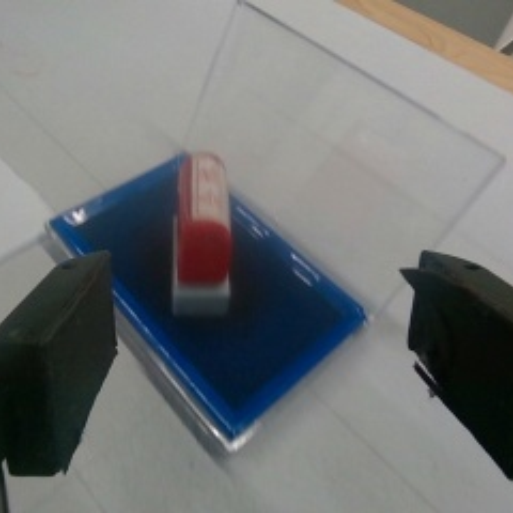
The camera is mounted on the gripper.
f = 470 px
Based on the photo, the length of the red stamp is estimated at 6.7 cm.
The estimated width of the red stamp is 2.2 cm.
